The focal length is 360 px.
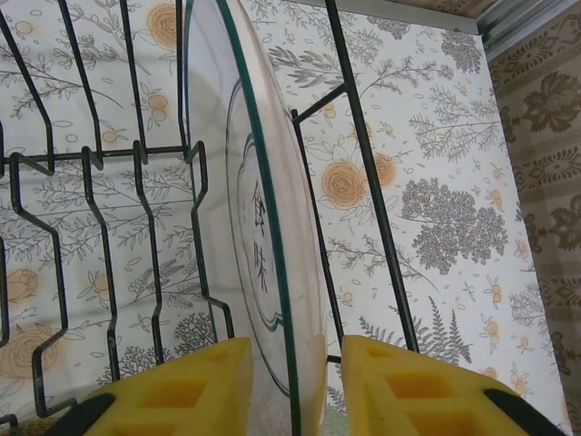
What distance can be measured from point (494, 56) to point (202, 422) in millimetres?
547

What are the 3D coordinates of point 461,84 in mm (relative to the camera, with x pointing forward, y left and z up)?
(378, -181, 143)

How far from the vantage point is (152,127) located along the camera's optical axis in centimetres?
25.2

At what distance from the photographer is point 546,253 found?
414 mm

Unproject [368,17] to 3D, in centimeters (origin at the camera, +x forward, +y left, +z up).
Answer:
(34.8, -7.4, 19.8)

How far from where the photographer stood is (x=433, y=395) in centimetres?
7.0

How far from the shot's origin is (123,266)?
22.9cm

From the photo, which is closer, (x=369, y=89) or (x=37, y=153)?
(x=37, y=153)

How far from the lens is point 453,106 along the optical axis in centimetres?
36.7

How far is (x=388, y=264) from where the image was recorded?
166 millimetres

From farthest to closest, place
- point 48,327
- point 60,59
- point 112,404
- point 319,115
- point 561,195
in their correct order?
point 561,195
point 319,115
point 60,59
point 48,327
point 112,404

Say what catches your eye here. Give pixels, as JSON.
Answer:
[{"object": "white plate", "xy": [250, 228]}]

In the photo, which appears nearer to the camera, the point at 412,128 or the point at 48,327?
the point at 48,327

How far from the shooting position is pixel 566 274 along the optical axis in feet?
1.298

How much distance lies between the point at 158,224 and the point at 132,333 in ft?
0.236

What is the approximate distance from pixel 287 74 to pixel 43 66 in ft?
0.579

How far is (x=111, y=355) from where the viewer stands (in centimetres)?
21.2

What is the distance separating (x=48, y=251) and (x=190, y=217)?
87mm
